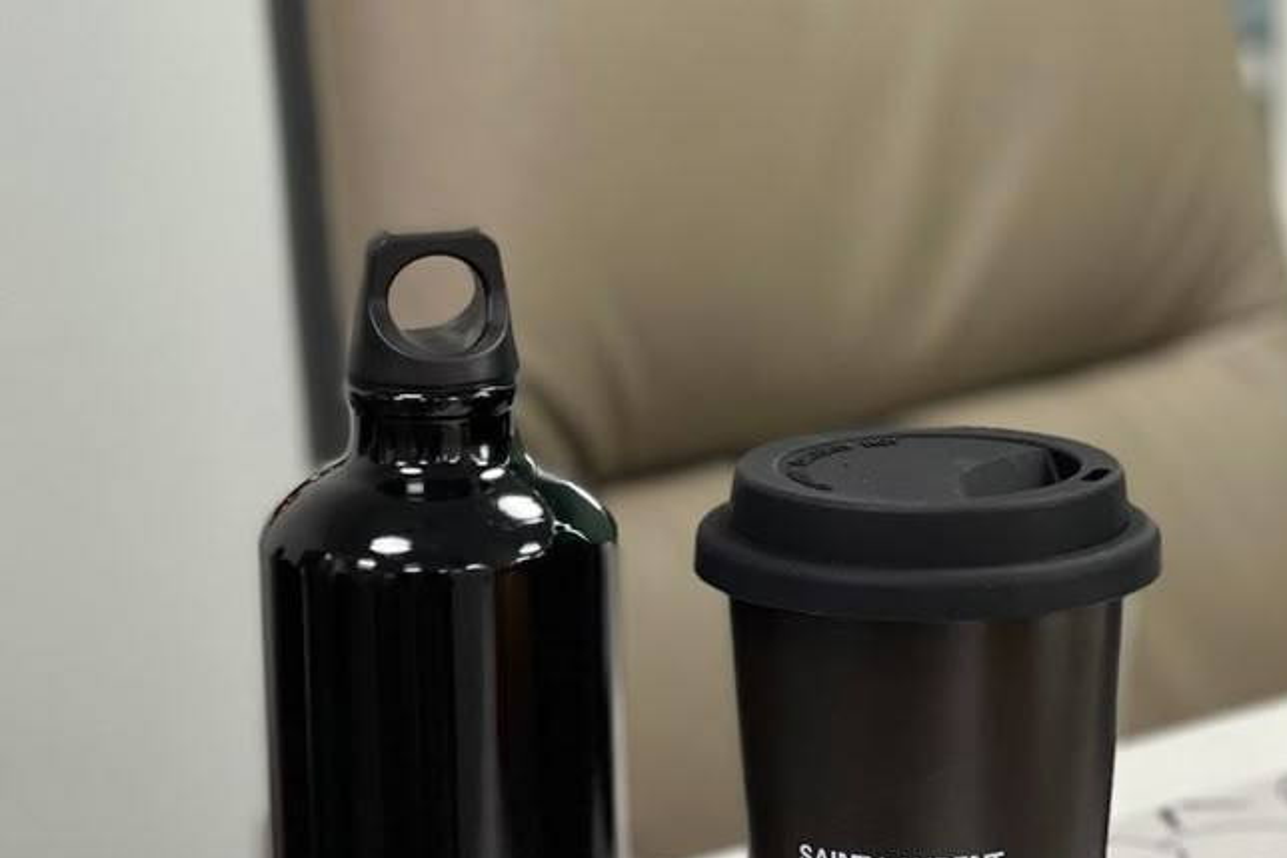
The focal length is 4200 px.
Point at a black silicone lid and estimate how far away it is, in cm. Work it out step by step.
Position in the image: (928, 527)
Edges: (700, 527), (1152, 527)
Size in the image = 1152 - 700 = 452 px
Physical size ~ 9.2 cm
Depth = focal length * physical size / size in the image = 4200 * 9.2 / 452 = 85.5 cm
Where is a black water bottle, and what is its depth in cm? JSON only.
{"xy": [446, 825], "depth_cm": 90.3}
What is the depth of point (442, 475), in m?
0.902
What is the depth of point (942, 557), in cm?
84.7
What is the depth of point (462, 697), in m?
0.897
